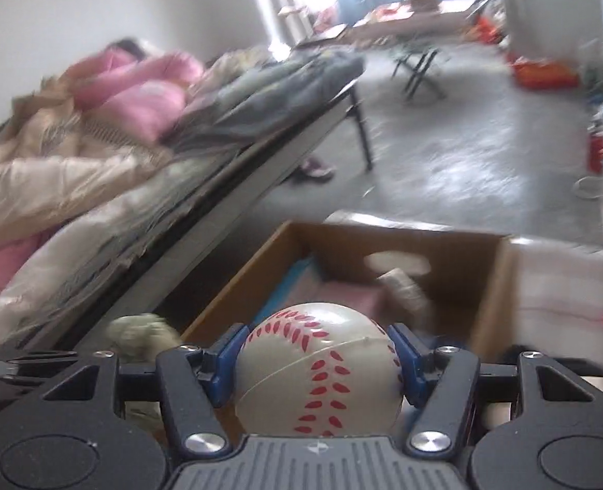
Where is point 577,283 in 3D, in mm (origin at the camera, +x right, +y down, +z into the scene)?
(319, 47, 367)

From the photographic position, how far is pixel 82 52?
2.15 metres

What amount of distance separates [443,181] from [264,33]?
221.0 centimetres

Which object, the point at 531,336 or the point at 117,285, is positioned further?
the point at 117,285

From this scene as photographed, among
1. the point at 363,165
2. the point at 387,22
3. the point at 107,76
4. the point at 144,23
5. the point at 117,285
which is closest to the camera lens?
the point at 117,285

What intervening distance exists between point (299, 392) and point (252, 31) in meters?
3.27

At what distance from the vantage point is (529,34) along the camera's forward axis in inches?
68.31

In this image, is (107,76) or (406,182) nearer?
(107,76)

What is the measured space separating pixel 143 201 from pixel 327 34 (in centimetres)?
248.9

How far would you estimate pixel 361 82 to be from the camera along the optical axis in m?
2.57

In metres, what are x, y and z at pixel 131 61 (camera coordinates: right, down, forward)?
(-0.615, -0.646, 1.178)

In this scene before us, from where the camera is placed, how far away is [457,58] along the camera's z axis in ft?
8.07

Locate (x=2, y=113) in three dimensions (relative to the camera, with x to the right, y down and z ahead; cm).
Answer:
(-192.0, -81.8, 181.4)

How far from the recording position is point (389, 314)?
43.8cm

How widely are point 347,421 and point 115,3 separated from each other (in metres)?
3.14

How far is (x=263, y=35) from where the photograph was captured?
2.80 metres

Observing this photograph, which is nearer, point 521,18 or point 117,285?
point 117,285

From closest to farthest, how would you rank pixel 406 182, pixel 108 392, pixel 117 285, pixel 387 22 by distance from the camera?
1. pixel 108 392
2. pixel 117 285
3. pixel 406 182
4. pixel 387 22

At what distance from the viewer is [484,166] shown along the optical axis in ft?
4.39

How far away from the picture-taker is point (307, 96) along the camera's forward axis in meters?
1.07

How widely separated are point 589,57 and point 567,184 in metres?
1.07

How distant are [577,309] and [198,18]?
3390 mm

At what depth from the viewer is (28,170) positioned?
27.74 inches
